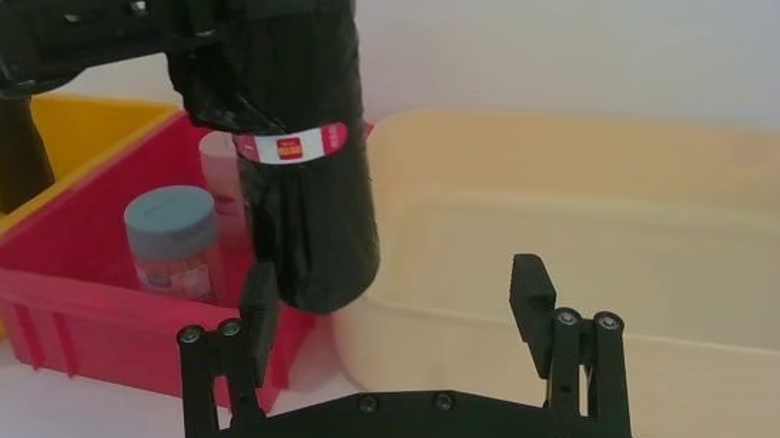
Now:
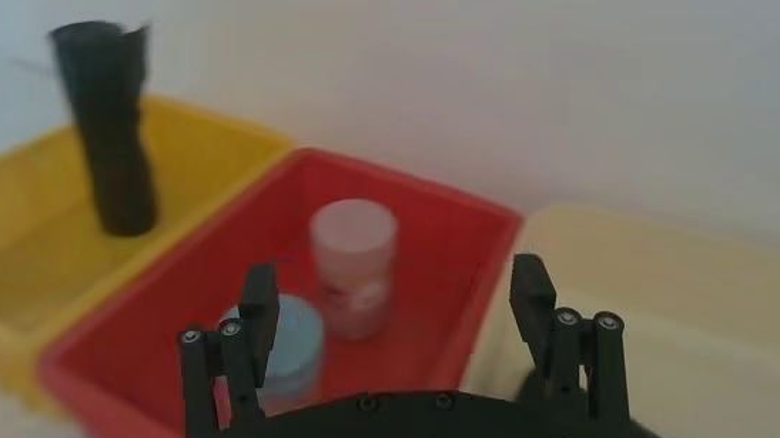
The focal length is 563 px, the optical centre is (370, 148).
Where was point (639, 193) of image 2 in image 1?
[536, 96]
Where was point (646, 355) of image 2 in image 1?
[560, 219]
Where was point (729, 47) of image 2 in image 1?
out of view
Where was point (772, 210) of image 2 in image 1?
[635, 90]
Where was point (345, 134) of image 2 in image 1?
hidden
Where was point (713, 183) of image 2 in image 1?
[590, 76]
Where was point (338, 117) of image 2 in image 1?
hidden
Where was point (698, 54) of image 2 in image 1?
out of view
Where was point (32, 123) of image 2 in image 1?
out of view
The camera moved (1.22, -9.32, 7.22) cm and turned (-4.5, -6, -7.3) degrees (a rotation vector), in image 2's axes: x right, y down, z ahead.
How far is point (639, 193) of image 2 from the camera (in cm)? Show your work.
Match in image 1: (536, 96)
Lens distortion: small
Corrected for the turn = (536, 96) rotated by (4.5, 6, 7.3) degrees = (613, 75)
Parallax in y = 75 - 193 = -118 px
Pixels from centre = 75 - 148 = -73 px
Depth = (focal length * move down - pixels from centre * move ahead) / parallax = (563 * (-9.32) - (-73) * 7.22) / (-118) = (-5247.16 - (-527.06)) / (-118) = -4720.1 / (-118) = 40.0 cm
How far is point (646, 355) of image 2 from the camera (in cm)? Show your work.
Match in image 1: (560, 219)
Lens distortion: small
Corrected for the turn = (560, 219) rotated by (4.5, 6, 7.3) degrees = (618, 205)
Parallax in y = 205 - 355 = -150 px
Pixels from centre = 205 - 148 = 57 px
Depth = (focal length * move down - pixels from centre * move ahead) / parallax = (563 * (-9.32) - 57 * 7.22) / (-150) = (-5247.16 - 411.54) / (-150) = -5658.7 / (-150) = 37.7 cm
